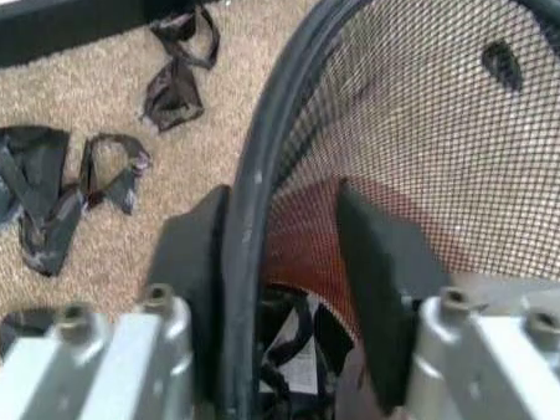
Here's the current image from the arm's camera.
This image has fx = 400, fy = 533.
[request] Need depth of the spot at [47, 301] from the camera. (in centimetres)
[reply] 28.8 cm.
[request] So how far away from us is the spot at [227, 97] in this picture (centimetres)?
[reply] 40.8 cm.
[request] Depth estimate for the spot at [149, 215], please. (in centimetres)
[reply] 34.0 cm.
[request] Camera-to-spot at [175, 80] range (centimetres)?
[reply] 38.3 cm.
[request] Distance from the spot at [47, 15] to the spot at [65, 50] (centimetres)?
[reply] 3.2 cm.
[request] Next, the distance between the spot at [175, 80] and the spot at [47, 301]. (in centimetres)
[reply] 18.8 cm.
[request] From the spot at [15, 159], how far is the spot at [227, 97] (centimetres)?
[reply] 19.6 cm.
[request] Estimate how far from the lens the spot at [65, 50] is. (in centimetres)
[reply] 34.3 cm.
